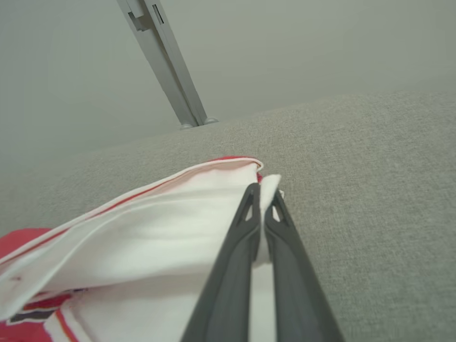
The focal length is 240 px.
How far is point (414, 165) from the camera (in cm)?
17.0
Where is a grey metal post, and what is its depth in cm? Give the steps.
Location: (162, 62)
Edges: (151, 67), (181, 53)
Size in pixels = √((181 - 151)² + (67 - 53)²) = 33 px
Real size ≈ 7.7 cm
Distance from the camera = focal length · real size / size in pixels = 240 · 7.7 / 33 = 56.0 cm
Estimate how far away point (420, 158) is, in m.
0.17
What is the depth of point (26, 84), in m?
0.55
